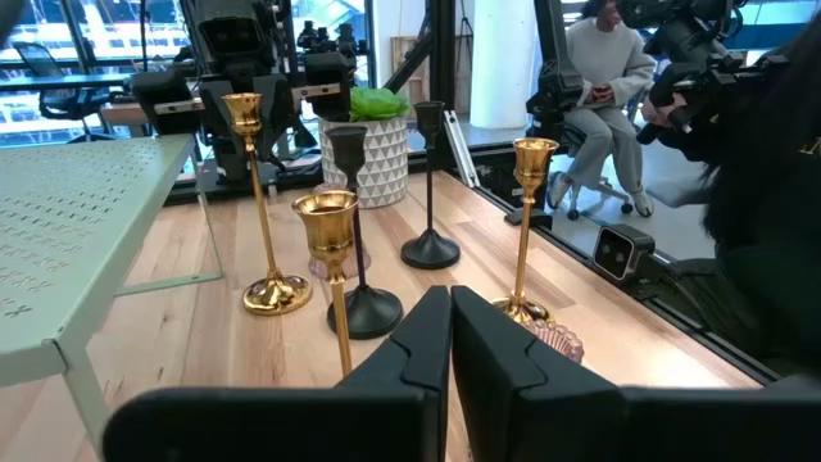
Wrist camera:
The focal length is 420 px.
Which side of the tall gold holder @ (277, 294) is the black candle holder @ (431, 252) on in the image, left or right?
Right
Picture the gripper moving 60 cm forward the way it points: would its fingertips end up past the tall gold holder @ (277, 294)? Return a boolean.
True
